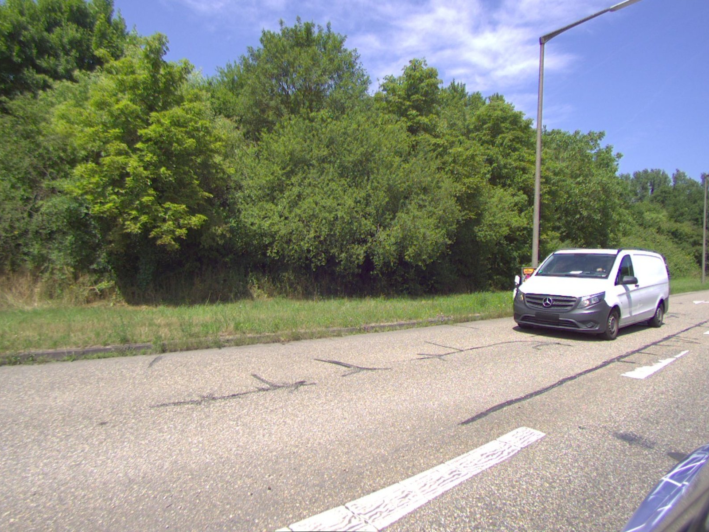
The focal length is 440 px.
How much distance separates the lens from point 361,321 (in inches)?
365

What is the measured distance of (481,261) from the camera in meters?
21.4

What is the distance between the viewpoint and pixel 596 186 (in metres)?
29.3

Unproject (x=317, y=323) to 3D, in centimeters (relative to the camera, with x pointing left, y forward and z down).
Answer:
(75, 869, 110)

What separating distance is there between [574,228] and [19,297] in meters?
30.8

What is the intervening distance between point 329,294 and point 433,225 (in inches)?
191

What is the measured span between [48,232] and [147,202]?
20.8 ft

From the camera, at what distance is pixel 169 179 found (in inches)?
474

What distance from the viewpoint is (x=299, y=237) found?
14122mm

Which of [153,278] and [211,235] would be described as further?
[153,278]

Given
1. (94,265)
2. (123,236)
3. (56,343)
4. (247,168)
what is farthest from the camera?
(247,168)

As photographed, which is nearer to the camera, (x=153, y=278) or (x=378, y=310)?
(x=378, y=310)

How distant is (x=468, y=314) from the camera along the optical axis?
11.1 metres

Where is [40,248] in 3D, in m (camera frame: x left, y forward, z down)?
(8.72, 11.60, -0.47)

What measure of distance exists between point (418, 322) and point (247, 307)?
411 cm

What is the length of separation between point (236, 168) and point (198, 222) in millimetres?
3927

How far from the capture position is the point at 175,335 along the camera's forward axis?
7.07m

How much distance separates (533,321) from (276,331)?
5.45 meters

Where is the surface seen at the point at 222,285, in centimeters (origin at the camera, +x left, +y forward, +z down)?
(428, 1400, 62)

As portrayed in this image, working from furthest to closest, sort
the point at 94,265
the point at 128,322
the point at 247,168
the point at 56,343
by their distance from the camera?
1. the point at 247,168
2. the point at 94,265
3. the point at 128,322
4. the point at 56,343

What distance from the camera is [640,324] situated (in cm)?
1136

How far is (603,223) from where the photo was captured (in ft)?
101
